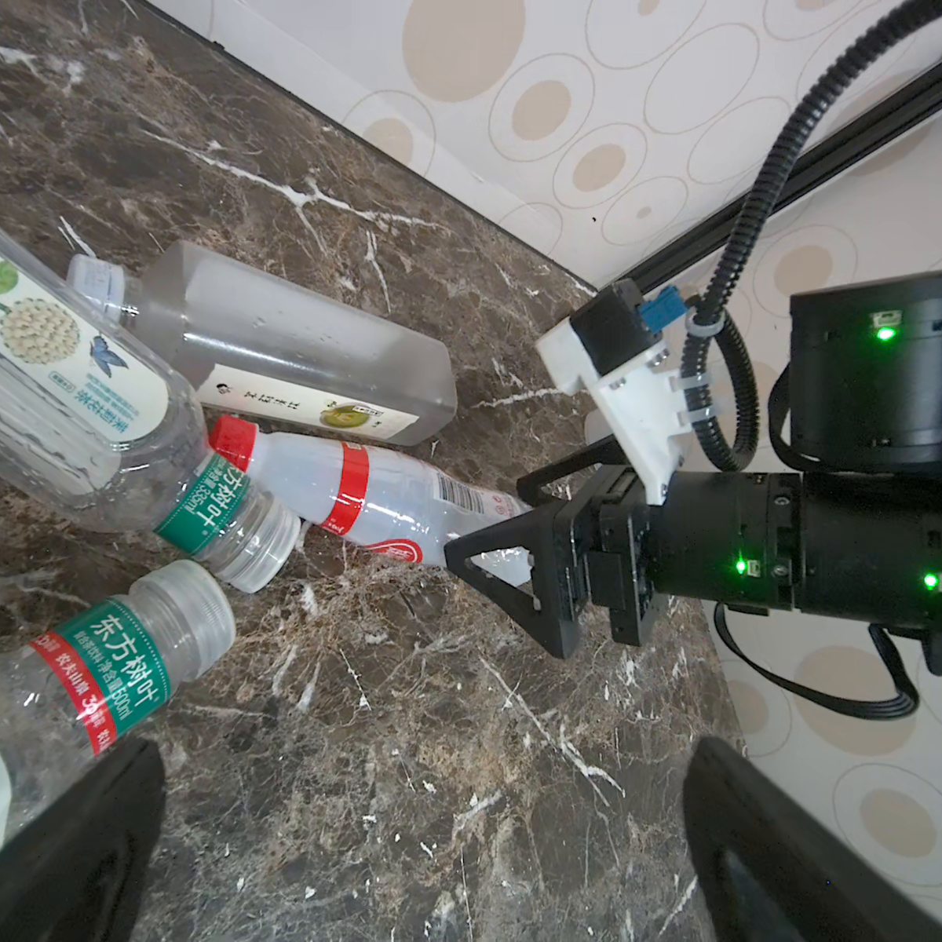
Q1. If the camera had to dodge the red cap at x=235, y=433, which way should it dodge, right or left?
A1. Right

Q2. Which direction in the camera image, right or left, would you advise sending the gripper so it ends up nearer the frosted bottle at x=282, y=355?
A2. Left

